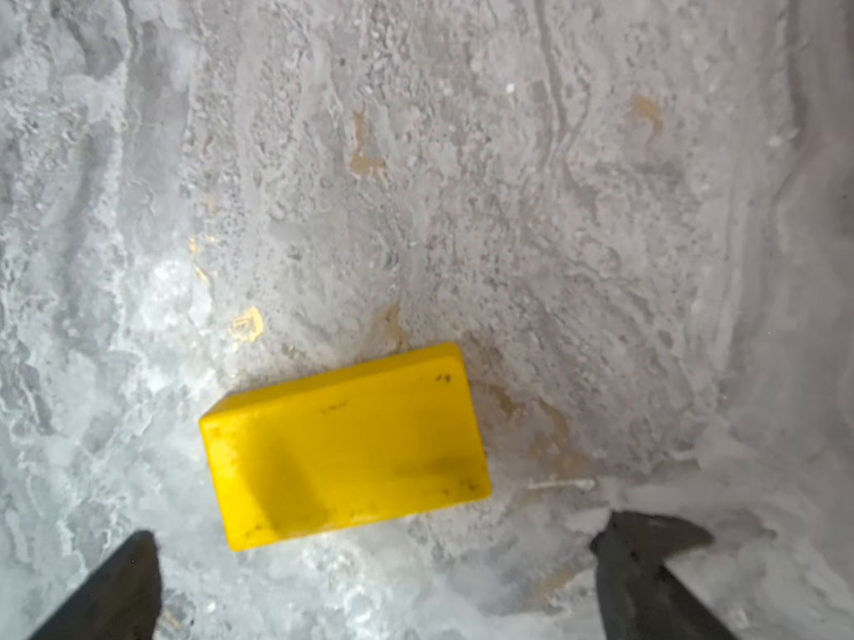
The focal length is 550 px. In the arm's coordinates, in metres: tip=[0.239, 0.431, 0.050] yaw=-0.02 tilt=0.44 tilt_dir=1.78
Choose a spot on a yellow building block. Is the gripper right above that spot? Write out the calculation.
Yellow building block: at (348, 441)
Going straight down, the gripper lands at: (397, 503)
Gap right in the picture ~ -0.011 m
Gap up in the picture ~ 0.012 m
Picture right, in the arm's axes = (cos(yaw), sin(yaw)) = (cos(-0.02), sin(-0.02)) = (1.000, -0.020)
Picture up, in the arm's axes = (-sin(yaw), cos(yaw)) = (0.020, 1.000)
Move = gap right * picture right + gap up * picture up = -0.011 * (1.000, -0.020) + 0.012 * (0.020, 1.000) = (-0.011, 0.012) m
Target = tip + move = (0.239, 0.431) + (-0.011, 0.012) = (0.228, 0.443) m
Distance to move = sqrt((-0.011)**2 + 0.012**2) = 0.016 m
Lined up (within 0.02 m)? 0.016 < 0.02, so yes
